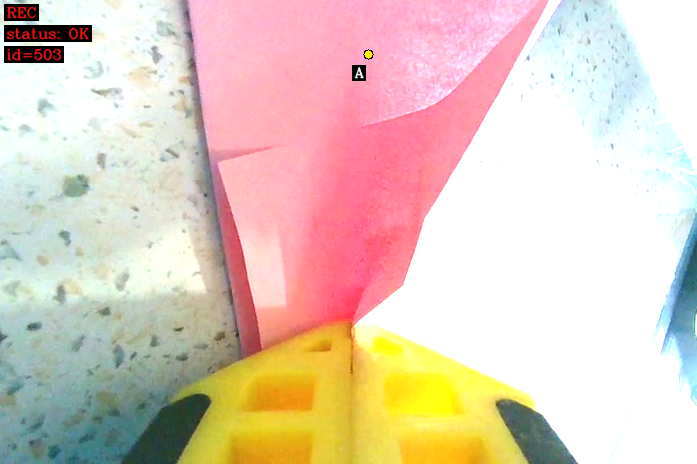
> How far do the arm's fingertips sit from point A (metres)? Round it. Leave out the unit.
0.06
